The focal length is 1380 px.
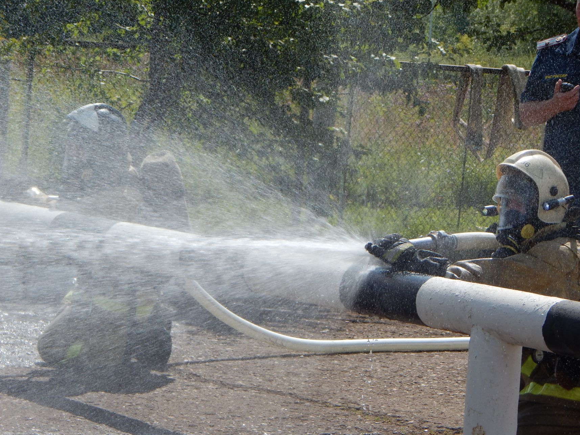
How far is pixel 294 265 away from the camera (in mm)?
5675

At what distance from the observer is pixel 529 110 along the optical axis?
6.73 meters

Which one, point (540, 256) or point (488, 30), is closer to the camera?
point (540, 256)

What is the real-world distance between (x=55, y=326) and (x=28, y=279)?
10.6 ft

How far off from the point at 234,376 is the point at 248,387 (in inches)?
14.9

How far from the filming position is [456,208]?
1685 cm

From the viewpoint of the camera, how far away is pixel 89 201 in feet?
27.0

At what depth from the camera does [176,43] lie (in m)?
10.5

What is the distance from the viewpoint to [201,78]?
10514 mm

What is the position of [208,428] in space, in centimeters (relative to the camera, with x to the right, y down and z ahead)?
(-35, 90, 586)

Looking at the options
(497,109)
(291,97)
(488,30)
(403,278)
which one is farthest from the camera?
(488,30)

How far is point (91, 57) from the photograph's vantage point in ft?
42.8

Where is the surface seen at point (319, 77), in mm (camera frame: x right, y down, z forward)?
(238, -1117, 10970)

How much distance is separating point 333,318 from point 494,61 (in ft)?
68.6

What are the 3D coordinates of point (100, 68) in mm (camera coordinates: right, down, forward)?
(-1805, -1415, 13115)

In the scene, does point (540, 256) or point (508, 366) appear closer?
point (508, 366)

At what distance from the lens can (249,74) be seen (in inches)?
417

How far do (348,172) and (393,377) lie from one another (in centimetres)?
496

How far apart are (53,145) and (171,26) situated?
4.61 m

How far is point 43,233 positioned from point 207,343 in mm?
1742

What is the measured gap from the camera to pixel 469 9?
15260 mm

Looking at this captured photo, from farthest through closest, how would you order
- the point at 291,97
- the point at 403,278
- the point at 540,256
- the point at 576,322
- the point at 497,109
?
1. the point at 497,109
2. the point at 291,97
3. the point at 540,256
4. the point at 403,278
5. the point at 576,322

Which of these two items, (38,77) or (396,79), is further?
(38,77)
